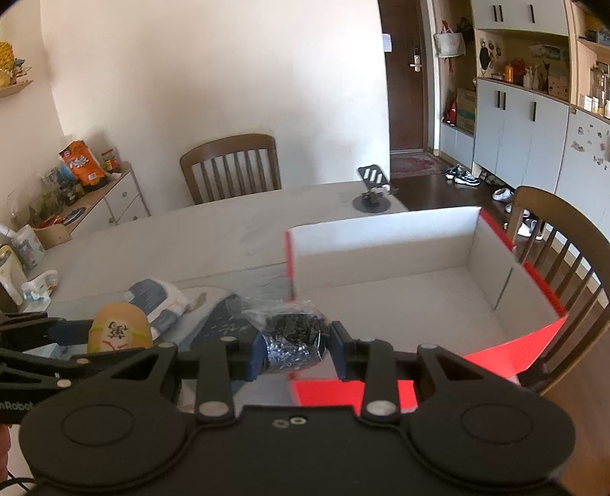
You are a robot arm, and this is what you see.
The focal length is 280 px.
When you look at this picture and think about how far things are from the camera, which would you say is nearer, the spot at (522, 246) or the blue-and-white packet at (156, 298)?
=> The blue-and-white packet at (156, 298).
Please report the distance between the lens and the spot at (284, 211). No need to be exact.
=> 61 cm.
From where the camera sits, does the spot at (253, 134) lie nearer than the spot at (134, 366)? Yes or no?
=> No.
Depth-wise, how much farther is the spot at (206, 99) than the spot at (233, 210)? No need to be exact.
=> 42 cm.
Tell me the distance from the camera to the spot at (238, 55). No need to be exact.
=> 97 cm.
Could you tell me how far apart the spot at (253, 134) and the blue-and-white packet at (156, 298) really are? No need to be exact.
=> 97 cm.
